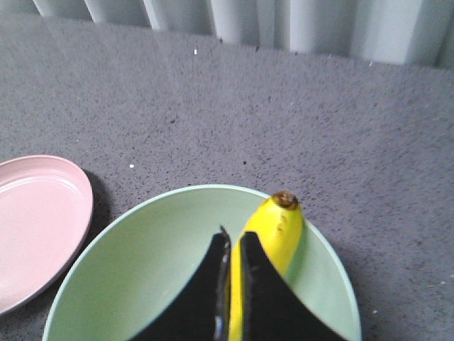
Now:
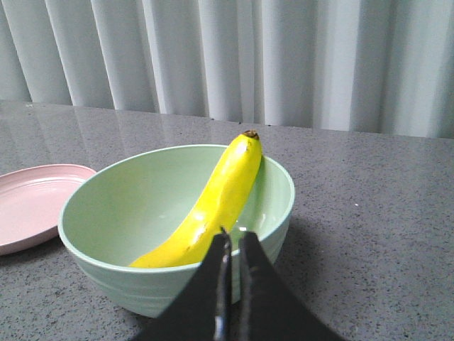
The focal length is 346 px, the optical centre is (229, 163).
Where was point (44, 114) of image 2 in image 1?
[10, 35]
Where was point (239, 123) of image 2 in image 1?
[256, 49]
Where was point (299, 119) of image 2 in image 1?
[335, 43]
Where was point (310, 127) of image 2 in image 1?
[351, 57]
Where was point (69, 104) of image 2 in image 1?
[36, 13]
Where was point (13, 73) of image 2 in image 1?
out of view
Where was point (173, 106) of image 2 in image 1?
[167, 16]
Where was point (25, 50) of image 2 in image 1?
out of view
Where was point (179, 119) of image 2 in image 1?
[177, 42]
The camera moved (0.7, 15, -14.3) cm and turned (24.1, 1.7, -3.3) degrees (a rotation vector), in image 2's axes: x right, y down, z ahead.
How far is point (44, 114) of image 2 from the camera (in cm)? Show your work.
Same point in image 1: (10, 35)
Lens distortion: small
With the camera's turn undone = (10, 35) rotated by (-24.1, -1.7, 3.3) degrees = (14, 173)
Shift in y = 173 - 114 = 59 px
Pixels from centre = 173 - 163 = 10 px
Depth = (focal length × move down - pixels from centre × move ahead) / shift = (346 × 15 - 10 × (-14.3)) / 59 = (5190 - (-143)) / 59 = 5333 / 59 = 90.4 cm
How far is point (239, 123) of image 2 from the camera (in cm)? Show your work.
Same point in image 1: (256, 49)
Lens distortion: small
With the camera's turn undone = (256, 49) rotated by (-24.1, -1.7, 3.3) degrees = (247, 200)
Shift in y = 200 - 123 = 77 px
Pixels from centre = 200 - 163 = 37 px
Depth = (focal length × move down - pixels from centre × move ahead) / shift = (346 × 15 - 37 × (-14.3)) / 77 = (5190 - (-529.1)) / 77 = 5719.1 / 77 = 74.3 cm
